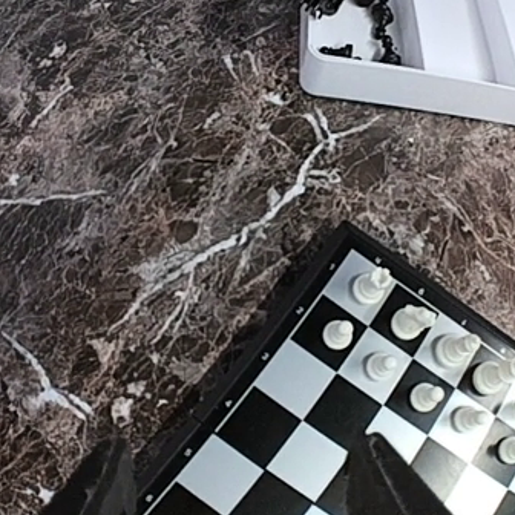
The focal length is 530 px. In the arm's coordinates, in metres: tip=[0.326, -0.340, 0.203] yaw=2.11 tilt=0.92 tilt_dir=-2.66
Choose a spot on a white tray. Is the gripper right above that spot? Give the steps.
White tray: pixel (495, 34)
Where the gripper would land: (217, 451)
Error right in the image ≈ 0.225 m
Error up in the image ≈ 0.286 m
Image right, in the arm's axes = (cos(yaw), sin(yaw)) = (cos(2.11), sin(2.11)) = (-0.513, 0.858)
Image up, in the arm's axes = (-sin(yaw), cos(yaw)) = (-0.858, -0.513)
Move = error right * image right + error up * image up = 0.225 * (-0.513, 0.858) + 0.286 * (-0.858, -0.513) = (-0.361, 0.046) m
Goal = tip + move = (0.326, -0.340) + (-0.361, 0.046) = (-0.035, -0.294) m
Distance to move = sqrt((-0.361)^2 + 0.046^2) = 0.364 m
Lined up (within 0.02 m)? 0.364 >= 0.02, so no
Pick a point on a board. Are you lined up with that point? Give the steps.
Board: pixel (253, 478)
Where the gripper would land: (217, 451)
Error right in the image ≈ 0.019 m
Error up in the image ≈ -0.015 m
Image right, in the arm's axes = (cos(yaw), sin(yaw)) = (cos(2.11), sin(2.11)) = (-0.513, 0.858)
Image up, in the arm's axes = (-sin(yaw), cos(yaw)) = (-0.858, -0.513)
Move = error right * image right + error up * image up = 0.019 * (-0.513, 0.858) + (-0.015) * (-0.858, -0.513) = (0.003, 0.024) m
Goal = tip + move = (0.326, -0.340) + (0.003, 0.024) = (0.329, -0.316) m
Distance to move = sqrt(0.003^2 + 0.024^2) = 0.024 m
Lined up (within 0.02 m)? 0.024 >= 0.02, so no
